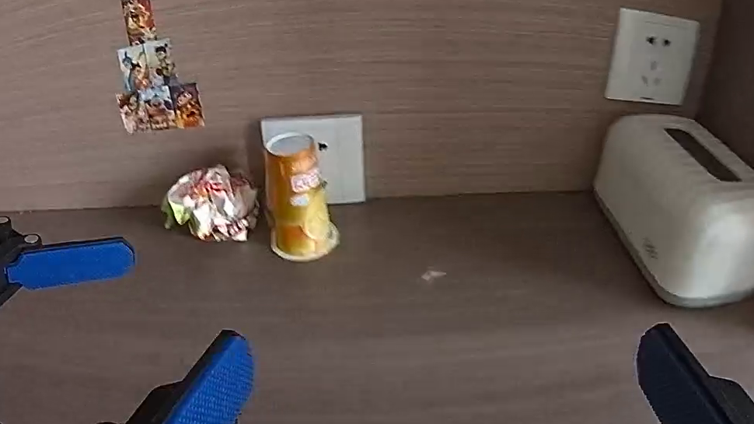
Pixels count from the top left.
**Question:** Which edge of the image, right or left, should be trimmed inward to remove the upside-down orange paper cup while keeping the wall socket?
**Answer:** Left.

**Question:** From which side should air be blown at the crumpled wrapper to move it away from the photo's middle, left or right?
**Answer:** Right.

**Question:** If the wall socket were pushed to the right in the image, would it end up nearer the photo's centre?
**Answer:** No.

